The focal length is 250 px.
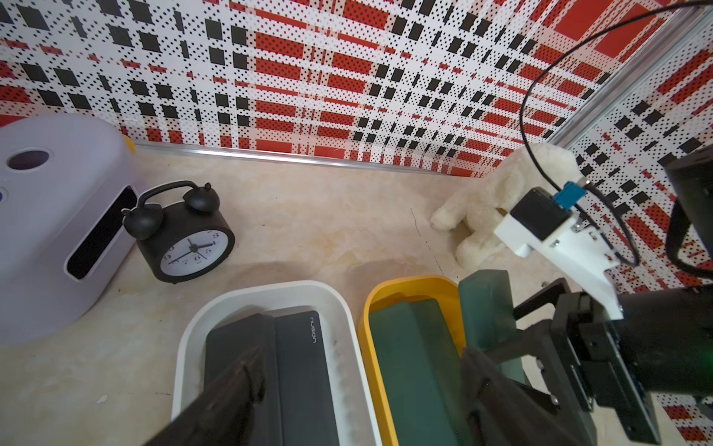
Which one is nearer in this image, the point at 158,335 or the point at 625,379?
the point at 625,379

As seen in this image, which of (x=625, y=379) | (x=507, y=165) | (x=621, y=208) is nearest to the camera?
(x=625, y=379)

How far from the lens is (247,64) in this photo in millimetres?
386

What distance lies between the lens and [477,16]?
39.8 cm

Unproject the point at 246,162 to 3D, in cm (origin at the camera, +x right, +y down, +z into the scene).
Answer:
(-20.3, -9.6, 44.7)

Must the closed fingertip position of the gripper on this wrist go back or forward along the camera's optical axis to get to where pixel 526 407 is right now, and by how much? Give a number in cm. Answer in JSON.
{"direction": "back", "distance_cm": 2.9}

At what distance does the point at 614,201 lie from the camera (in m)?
0.561

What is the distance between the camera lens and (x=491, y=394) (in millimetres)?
74

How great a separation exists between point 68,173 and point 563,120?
884 millimetres

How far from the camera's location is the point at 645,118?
0.515 meters

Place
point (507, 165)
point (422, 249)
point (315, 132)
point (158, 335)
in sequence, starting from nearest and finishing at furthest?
point (158, 335) < point (507, 165) < point (422, 249) < point (315, 132)

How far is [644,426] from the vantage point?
13.6 centimetres

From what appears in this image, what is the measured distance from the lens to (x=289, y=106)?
45.8 centimetres

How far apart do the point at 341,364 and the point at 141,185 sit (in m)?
0.314

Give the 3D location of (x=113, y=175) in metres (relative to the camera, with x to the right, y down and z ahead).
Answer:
(-0.251, -0.043, 0.254)

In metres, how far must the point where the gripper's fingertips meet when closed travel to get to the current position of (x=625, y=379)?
0.159

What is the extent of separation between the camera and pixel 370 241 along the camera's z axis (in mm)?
437

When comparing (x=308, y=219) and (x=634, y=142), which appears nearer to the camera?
(x=308, y=219)

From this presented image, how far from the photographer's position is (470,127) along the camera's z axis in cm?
58.7

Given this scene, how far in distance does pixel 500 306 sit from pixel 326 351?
0.206 m

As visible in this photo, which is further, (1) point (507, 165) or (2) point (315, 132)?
(2) point (315, 132)

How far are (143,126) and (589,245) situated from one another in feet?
1.980

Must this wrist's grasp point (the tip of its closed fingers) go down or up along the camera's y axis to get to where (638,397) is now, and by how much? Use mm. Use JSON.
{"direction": "down", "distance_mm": 41}

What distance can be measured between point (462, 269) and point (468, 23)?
0.390 meters

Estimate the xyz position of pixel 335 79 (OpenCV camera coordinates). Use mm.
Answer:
(-43, -229, 436)

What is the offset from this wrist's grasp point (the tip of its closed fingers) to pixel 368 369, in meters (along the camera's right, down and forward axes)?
(0.008, 0.103, 0.180)

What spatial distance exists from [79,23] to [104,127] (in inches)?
6.17
